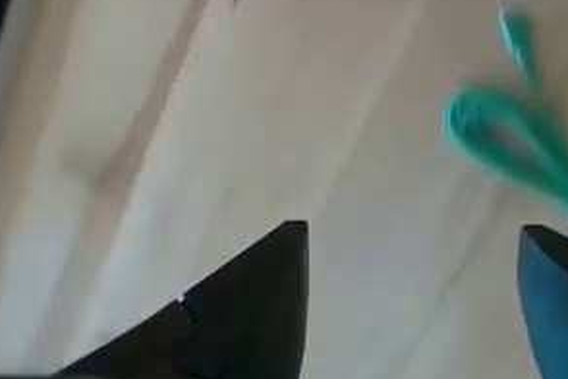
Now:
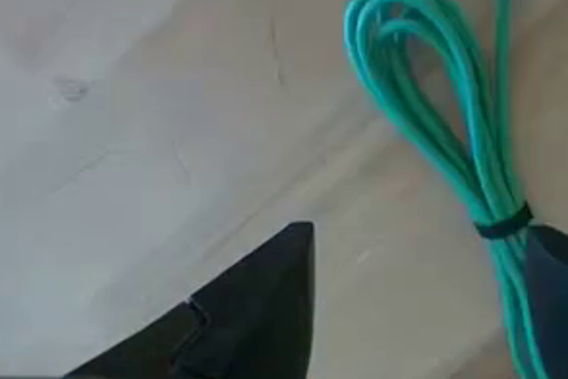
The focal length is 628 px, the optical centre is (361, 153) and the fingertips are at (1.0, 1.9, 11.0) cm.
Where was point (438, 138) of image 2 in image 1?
[526, 172]
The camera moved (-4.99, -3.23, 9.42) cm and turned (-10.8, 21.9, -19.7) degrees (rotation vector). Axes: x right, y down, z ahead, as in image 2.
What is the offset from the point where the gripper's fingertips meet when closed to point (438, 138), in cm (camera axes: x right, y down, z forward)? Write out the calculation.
Same point in image 1: (526, 172)
Lens distortion: small
Without the rotation = (526, 172) rotated by (10.8, -21.9, 19.7) degrees = (291, 68)
Disparity in x = 291 − 438 = -147 px
Pixels from centre = 291 − 361 = -70 px
Depth = (focal length × move right − pixels from centre × move ahead) ÷ disparity = (628 × (-4.99) − (-70) × 9.42) ÷ (-147) = (-3133.72 − (-659.4)) ÷ (-147) = -2474.32 ÷ (-147) = 16.8 cm
Right of the camera = (x − centre x) × depth ÷ focal length = (438 − 361) × 16.8 ÷ 628 = 2.1 cm
Down from the camera = (y − centre y) × depth ÷ focal length = (138 − 153) × 16.8 ÷ 628 = -0.4 cm
From the fingertips = (right, down, depth) − fingertips = (2.1, -0.4, 16.8) − (1.0, 1.9, 11.0) = (1.1, -2.3, 5.8) cm
Would the fingertips close on that exact spot? no
